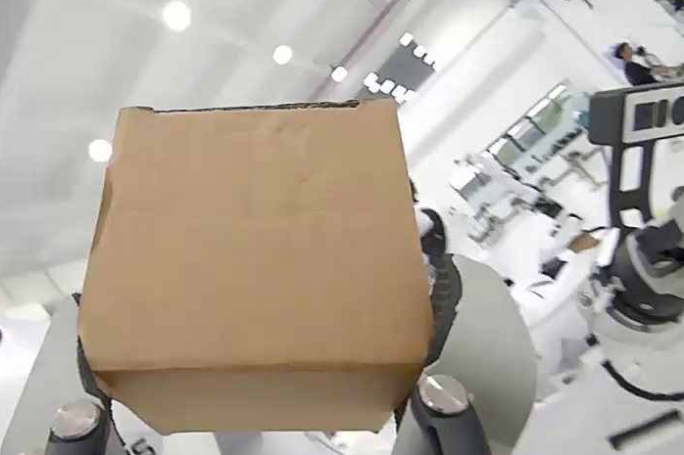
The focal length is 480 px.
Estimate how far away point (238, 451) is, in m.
0.453
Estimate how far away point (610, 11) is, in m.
5.391
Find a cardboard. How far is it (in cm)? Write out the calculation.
Position in the image: (256, 283)
Edges: (86, 274), (423, 263)
Size in the image = √((423 - 86)² + (274 - 263)²) = 337 px
Actual size ≈ 7.7 cm
Depth = focal length × actual size / size in the image = 480 × 7.7 / 337 = 11.0 cm
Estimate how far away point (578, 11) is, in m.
5.671
